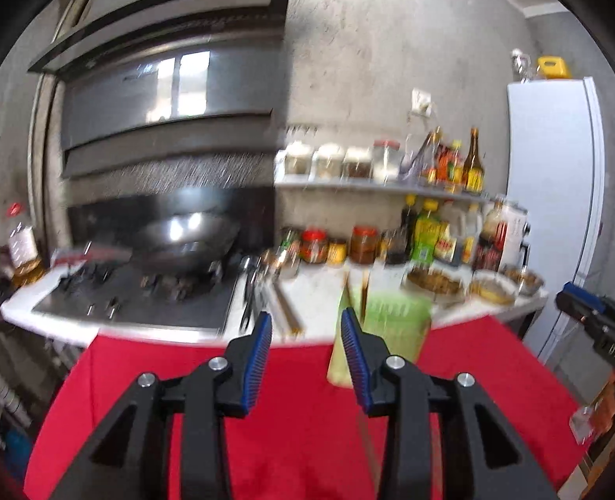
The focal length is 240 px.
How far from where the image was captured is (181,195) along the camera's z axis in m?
0.730

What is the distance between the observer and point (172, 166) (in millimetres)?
693

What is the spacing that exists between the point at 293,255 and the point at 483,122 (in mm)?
1023

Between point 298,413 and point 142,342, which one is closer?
point 298,413

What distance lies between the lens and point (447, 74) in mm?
672

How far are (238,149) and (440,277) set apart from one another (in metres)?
0.739

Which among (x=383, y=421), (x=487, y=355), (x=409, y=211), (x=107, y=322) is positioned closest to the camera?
(x=383, y=421)

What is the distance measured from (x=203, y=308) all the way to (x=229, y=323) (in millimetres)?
85

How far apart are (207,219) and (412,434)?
2.540ft

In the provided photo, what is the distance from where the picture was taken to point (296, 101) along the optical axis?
2.232 feet

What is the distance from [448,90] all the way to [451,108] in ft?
0.261

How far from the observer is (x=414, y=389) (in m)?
0.060

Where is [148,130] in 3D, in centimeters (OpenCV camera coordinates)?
(-52.3, -40.4, 60.4)

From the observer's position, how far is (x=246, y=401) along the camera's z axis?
6.3 centimetres

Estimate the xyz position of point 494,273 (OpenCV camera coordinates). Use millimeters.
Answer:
(689, 78, 693)

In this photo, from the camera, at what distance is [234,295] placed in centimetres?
60.2

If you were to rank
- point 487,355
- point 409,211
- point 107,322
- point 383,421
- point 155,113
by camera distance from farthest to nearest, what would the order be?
point 409,211 > point 155,113 > point 107,322 > point 487,355 > point 383,421

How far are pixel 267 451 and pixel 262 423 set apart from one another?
4.6cm

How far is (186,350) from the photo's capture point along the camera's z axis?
1.284 ft

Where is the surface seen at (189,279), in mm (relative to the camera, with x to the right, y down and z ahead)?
(-313, 75, 588)

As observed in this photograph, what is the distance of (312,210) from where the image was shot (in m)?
0.815

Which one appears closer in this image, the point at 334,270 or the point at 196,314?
the point at 196,314

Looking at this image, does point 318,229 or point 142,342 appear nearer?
point 142,342
